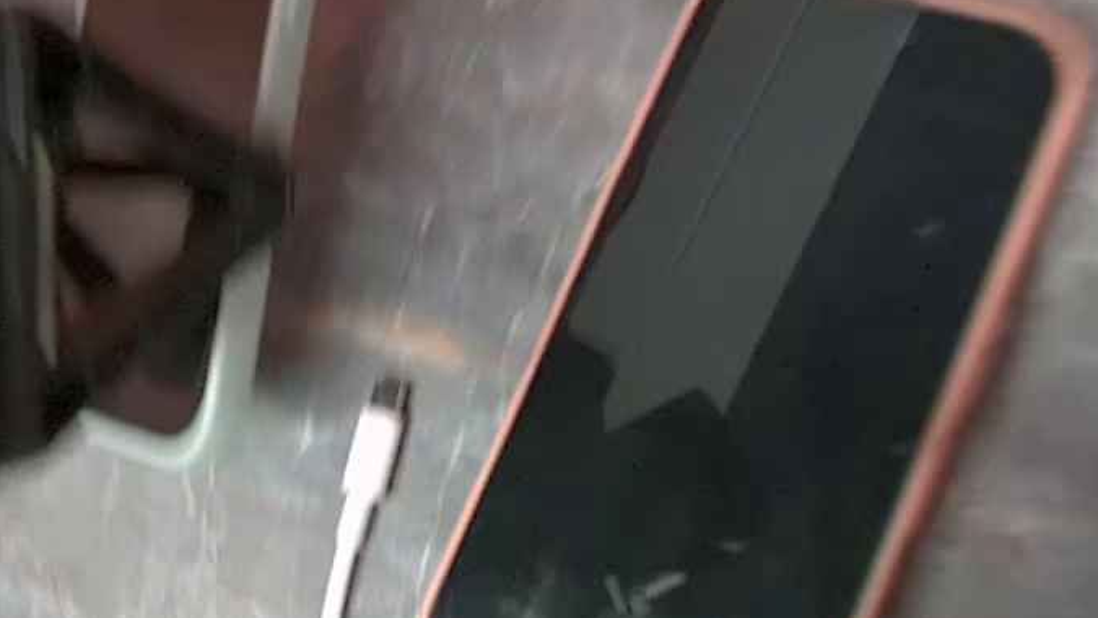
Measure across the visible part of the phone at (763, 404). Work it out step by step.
Real size ≈ 7.4 cm
Edges: (551, 314), (943, 481)
Apparent size = sqrt((943 - 551)^2 + (481 - 314)^2) = 426 px
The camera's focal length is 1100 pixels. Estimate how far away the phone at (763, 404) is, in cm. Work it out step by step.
Depth = focal length * real size / apparent size = 1100 * 7.4 / 426 = 19.1 cm
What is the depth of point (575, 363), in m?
0.215
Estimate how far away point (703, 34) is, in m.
0.223
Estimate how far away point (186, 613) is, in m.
0.254
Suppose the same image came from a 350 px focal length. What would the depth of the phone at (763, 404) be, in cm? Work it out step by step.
Depth = focal length * real size / apparent size = 350 * 7.4 / 426 = 6.1 cm
